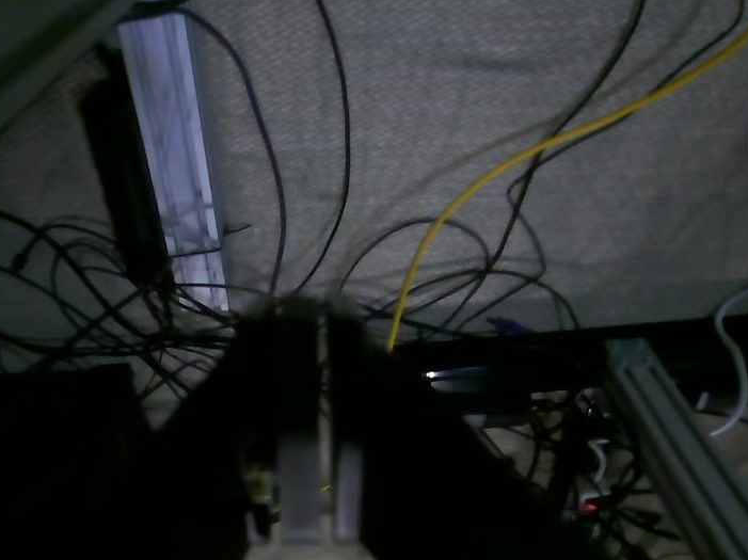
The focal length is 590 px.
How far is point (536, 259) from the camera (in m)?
0.68
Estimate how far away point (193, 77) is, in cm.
51.2
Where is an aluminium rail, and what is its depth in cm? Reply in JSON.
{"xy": [176, 140], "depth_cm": 54.6}
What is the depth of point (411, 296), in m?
0.71
